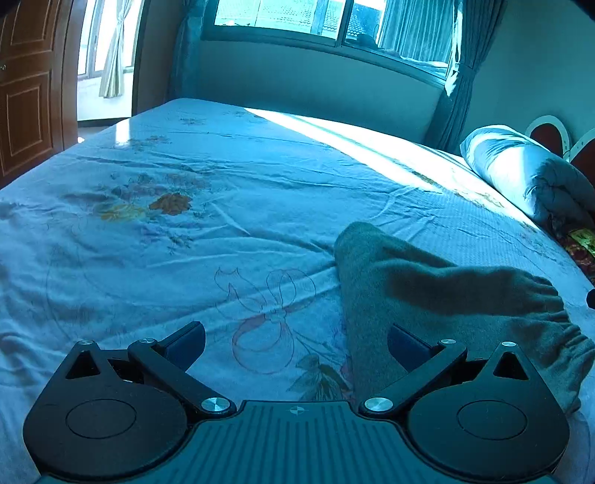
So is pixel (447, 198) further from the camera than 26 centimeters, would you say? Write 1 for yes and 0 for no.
1
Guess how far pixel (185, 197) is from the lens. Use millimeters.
~394 millimeters
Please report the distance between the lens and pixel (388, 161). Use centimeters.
~75.3 centimeters
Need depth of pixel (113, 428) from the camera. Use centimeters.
~4.4 centimeters
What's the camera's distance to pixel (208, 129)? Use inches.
~28.0 inches
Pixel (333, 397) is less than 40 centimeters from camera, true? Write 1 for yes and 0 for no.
1
